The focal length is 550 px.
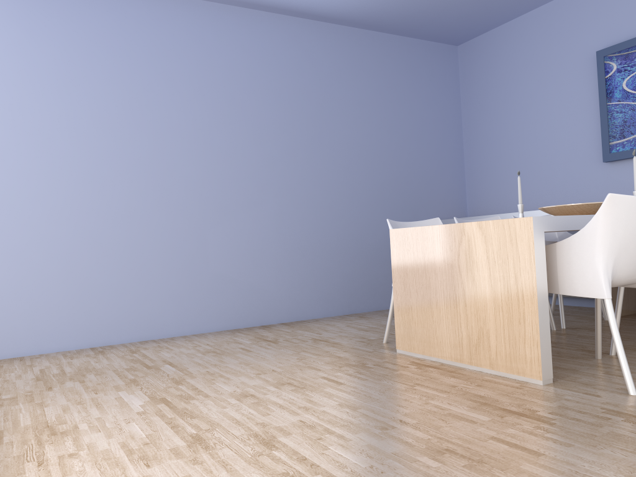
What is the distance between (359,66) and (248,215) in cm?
185

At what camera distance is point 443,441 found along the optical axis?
1753mm

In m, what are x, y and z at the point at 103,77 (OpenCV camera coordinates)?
(-1.59, -1.20, 4.08)

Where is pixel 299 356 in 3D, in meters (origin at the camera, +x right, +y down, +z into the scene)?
(-0.11, 0.69, 3.23)

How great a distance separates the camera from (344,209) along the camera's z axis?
509 centimetres

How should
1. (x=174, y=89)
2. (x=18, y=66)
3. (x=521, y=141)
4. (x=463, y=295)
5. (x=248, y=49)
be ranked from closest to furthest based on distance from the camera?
1. (x=463, y=295)
2. (x=18, y=66)
3. (x=174, y=89)
4. (x=248, y=49)
5. (x=521, y=141)

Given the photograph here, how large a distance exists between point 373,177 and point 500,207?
52.3 inches

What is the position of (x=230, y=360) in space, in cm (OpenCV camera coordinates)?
(-51, 72, 323)

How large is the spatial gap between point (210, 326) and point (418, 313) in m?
2.01

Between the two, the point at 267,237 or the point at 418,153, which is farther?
the point at 418,153

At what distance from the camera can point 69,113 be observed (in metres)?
3.96

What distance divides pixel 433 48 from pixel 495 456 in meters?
4.91

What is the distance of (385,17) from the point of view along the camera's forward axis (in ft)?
16.5

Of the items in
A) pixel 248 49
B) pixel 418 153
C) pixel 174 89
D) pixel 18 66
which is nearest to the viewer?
pixel 18 66

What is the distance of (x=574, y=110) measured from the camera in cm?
473

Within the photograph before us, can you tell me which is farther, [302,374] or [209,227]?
[209,227]

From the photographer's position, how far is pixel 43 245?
3846mm

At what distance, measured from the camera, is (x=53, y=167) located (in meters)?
3.90

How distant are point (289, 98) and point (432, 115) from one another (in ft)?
5.42

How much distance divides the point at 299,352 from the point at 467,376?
3.77 feet

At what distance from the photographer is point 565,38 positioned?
15.7ft

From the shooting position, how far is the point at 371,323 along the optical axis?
14.5 ft

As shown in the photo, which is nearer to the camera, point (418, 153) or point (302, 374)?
point (302, 374)
